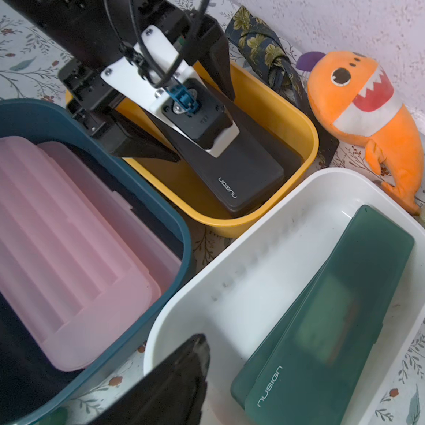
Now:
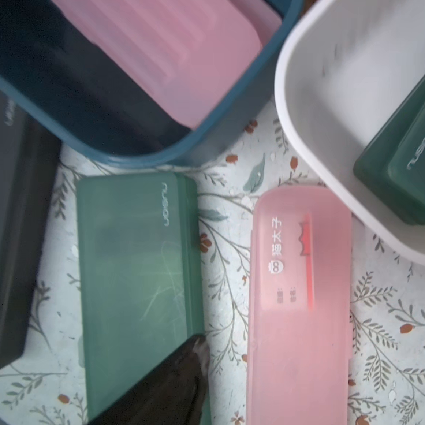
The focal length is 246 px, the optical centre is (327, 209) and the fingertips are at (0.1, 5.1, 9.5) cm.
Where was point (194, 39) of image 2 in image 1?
[99, 292]
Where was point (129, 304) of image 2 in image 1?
out of view
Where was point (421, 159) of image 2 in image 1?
[270, 394]
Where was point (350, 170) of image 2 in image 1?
[228, 388]
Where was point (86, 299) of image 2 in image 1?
out of view
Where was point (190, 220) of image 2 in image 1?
out of view
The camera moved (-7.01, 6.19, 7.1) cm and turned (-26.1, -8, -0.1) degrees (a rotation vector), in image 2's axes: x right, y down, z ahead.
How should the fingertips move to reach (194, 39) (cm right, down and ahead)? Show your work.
Match in image 1: (99, 292)
Lens distortion: small, but non-square pixels can throw off triangulation
Depth ~ 13.8 cm
Right of the camera ~ -7.5 cm
Down from the camera ~ -8.9 cm
Offset = (right, down, depth) - fingertips = (-7.5, -8.9, 13.8) - (0.1, 5.1, 9.5) = (-7.6, -14.0, 4.3) cm
Would the fingertips close on that exact spot? no
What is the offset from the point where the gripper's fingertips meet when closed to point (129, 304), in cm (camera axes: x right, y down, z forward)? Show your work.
Match in image 1: out of view, so can't triangulate
Depth ~ 16.7 cm
Right of the camera ~ -13.5 cm
Down from the camera ~ 6.0 cm
Offset = (right, down, depth) - fingertips = (-13.5, 6.0, 16.7) - (0.1, 5.1, 9.5) = (-13.6, 0.9, 7.2) cm
Would the fingertips close on that exact spot? no
